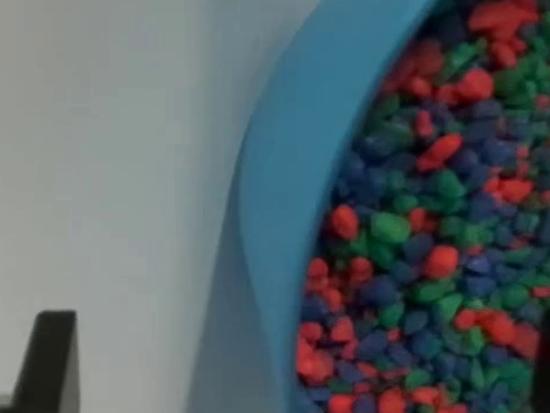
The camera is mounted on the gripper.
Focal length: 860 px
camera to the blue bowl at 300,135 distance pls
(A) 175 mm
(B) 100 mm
(A) 175 mm
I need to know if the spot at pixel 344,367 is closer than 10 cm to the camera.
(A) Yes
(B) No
(B) No
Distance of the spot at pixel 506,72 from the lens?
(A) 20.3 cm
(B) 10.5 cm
(A) 20.3 cm
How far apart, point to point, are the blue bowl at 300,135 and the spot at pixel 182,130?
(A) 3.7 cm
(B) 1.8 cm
(A) 3.7 cm
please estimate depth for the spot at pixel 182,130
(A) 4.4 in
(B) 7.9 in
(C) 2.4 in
(B) 7.9 in
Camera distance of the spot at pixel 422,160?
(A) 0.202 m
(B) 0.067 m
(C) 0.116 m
(A) 0.202 m
